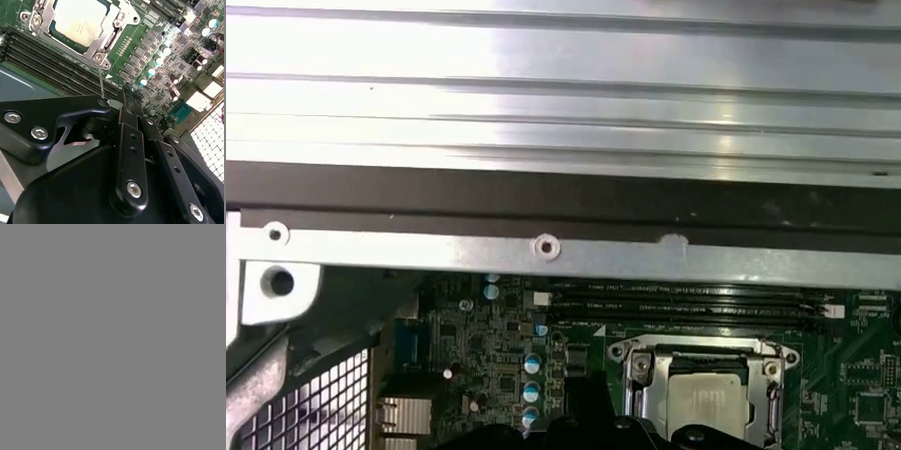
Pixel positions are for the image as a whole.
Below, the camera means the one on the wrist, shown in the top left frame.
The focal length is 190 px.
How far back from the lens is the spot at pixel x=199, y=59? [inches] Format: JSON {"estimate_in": 7.8}
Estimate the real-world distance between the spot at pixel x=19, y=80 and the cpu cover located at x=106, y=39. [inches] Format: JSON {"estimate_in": 4.3}
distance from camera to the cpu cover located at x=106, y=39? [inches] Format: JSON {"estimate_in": 7.3}
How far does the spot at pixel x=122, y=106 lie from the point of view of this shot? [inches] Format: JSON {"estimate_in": 4.8}
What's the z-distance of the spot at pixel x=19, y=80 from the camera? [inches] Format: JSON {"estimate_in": 8.3}
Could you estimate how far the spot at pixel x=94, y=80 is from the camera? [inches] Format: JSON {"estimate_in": 8.5}
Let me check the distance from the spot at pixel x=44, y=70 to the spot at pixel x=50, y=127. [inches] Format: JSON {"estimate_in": 6.0}
